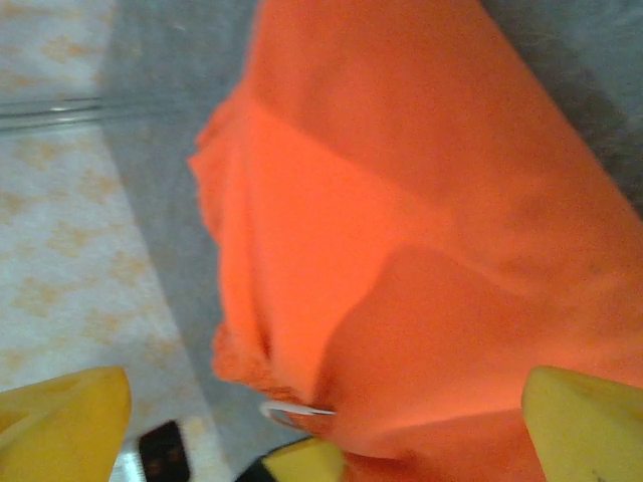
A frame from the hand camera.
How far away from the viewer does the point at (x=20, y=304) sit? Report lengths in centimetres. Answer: 54.9cm.
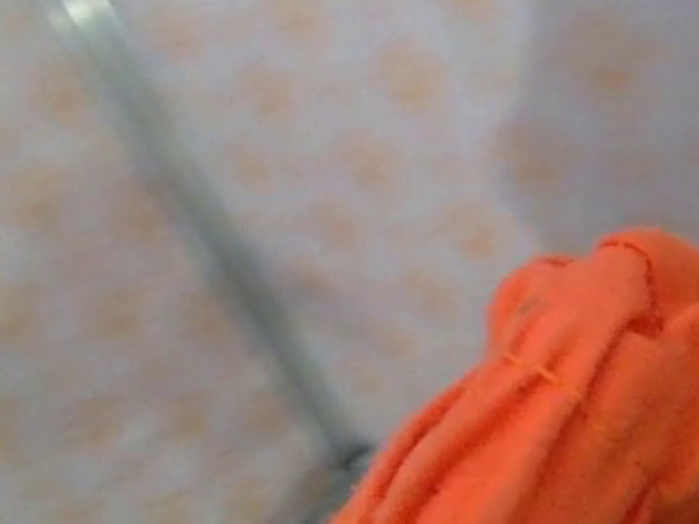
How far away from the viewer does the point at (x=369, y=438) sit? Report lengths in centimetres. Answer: 93.5cm.
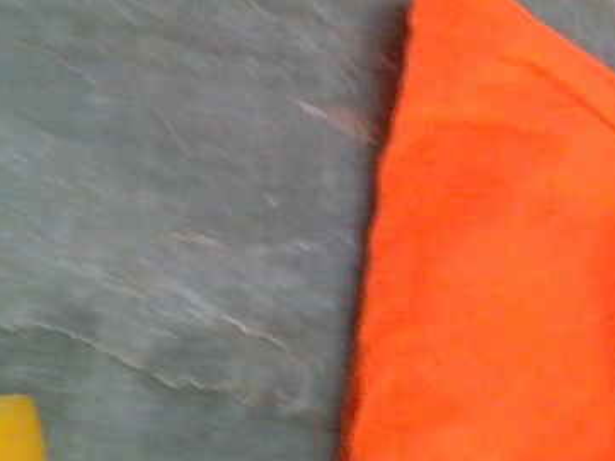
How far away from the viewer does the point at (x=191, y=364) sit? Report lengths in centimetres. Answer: 21.2cm.
